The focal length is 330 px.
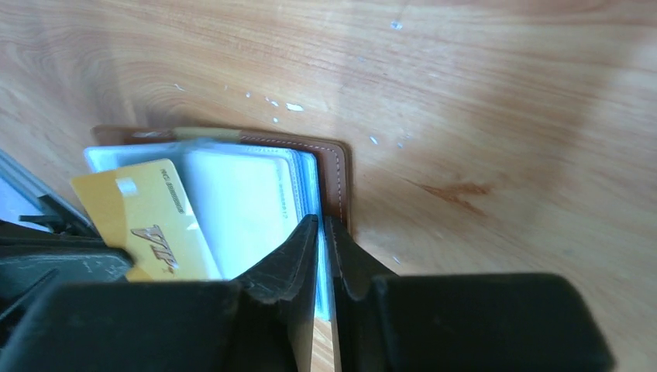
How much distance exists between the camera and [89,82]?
0.768 feet

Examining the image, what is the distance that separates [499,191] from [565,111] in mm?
30

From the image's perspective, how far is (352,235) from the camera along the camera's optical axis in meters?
0.15

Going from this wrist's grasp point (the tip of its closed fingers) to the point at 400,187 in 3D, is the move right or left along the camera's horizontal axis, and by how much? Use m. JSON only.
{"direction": "right", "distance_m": 0.035}

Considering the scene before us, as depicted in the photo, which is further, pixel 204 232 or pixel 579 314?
pixel 204 232

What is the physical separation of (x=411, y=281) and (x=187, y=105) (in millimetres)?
177

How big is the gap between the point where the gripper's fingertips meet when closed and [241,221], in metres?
0.04

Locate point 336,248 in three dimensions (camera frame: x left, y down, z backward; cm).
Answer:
(-0.4, 2.0, -10.3)

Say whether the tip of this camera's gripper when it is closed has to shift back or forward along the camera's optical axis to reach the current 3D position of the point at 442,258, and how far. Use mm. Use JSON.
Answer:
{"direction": "back", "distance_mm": 19}

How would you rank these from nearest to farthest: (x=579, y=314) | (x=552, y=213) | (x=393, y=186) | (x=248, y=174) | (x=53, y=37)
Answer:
(x=579, y=314)
(x=552, y=213)
(x=393, y=186)
(x=248, y=174)
(x=53, y=37)

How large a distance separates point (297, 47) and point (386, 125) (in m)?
0.05

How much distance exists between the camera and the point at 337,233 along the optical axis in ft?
0.38

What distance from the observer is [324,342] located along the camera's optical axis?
0.20 m

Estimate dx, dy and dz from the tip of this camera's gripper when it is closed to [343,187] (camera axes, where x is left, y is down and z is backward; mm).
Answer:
(-14, -16, 12)

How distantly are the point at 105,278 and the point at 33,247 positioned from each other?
0.129 feet

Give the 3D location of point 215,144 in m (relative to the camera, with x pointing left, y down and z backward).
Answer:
(0.054, -0.020, -0.165)

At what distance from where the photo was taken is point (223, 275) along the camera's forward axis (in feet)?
0.67

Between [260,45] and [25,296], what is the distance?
18.2 centimetres

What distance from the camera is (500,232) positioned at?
0.11 meters

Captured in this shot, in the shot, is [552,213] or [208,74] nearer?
[552,213]

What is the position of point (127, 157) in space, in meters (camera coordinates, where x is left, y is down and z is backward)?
(0.105, -0.014, -0.175)

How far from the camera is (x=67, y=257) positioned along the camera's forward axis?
17.3 cm

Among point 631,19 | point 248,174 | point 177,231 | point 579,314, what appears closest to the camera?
point 579,314

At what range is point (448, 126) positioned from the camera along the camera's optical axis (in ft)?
0.35

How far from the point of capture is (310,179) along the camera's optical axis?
0.14m

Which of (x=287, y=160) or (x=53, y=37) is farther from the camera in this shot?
(x=53, y=37)
